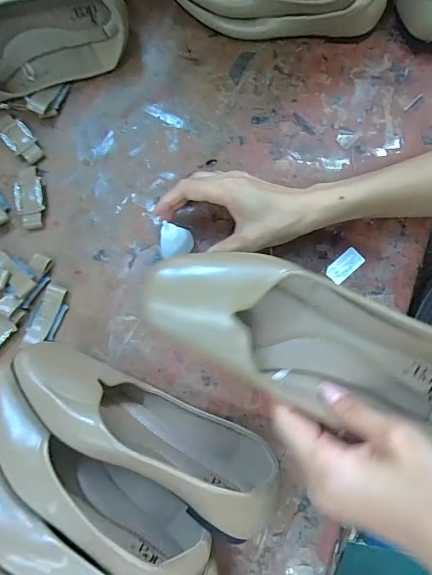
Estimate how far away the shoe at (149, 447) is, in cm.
30.4
